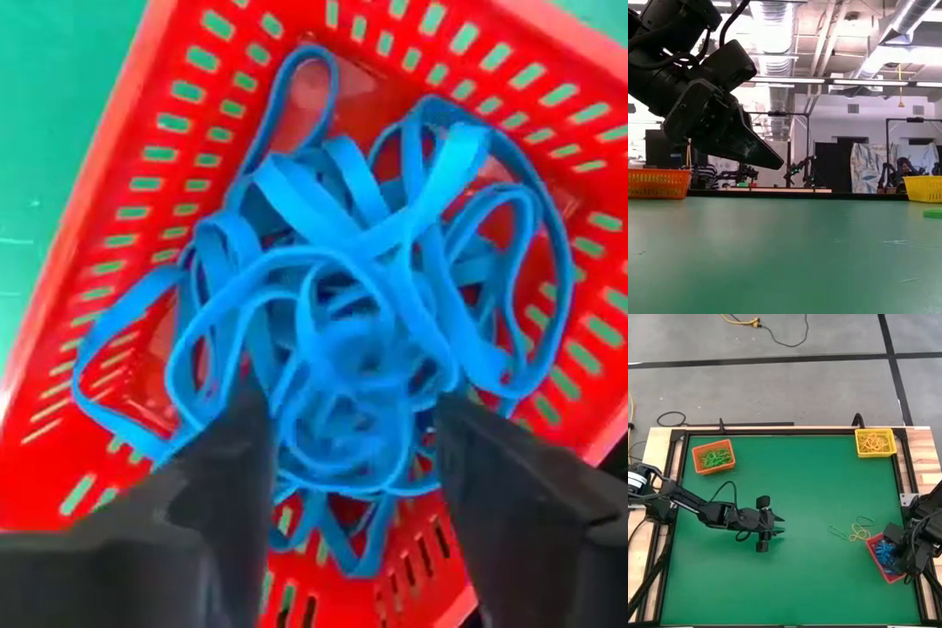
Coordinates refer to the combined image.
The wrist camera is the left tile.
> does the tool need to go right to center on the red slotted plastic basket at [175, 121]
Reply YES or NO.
NO
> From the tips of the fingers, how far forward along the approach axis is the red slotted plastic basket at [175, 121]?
Around 2.1 cm
